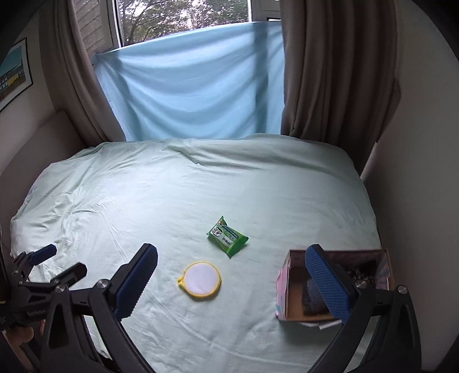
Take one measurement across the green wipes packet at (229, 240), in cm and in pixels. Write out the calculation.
True size ≈ 9.7 cm
Opposite edges: (213, 226), (240, 249)
Size in the image = √((240 − 213)² + (249 − 226)²) = 35 px
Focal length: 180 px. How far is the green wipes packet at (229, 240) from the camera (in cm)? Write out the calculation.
Depth = focal length × true size / size in the image = 180 × 9.7 / 35 = 49.9 cm
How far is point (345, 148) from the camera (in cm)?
75.4
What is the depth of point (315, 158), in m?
0.636
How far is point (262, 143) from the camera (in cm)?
69.1
